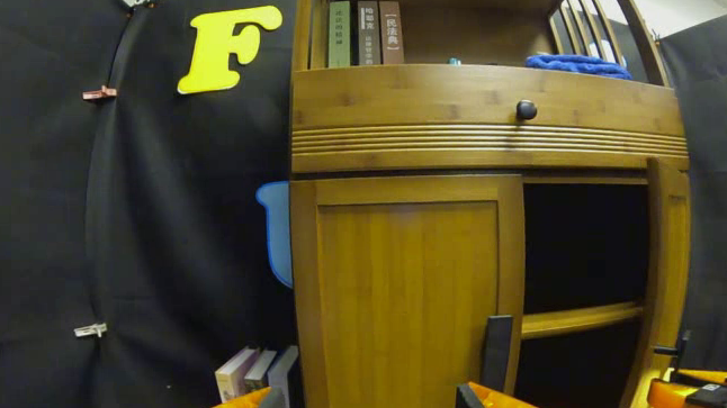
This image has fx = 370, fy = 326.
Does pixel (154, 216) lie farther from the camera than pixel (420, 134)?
Yep.
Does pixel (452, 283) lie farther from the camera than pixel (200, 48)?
Nope.
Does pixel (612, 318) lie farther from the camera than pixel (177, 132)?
Nope.
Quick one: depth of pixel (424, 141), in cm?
41.3cm.
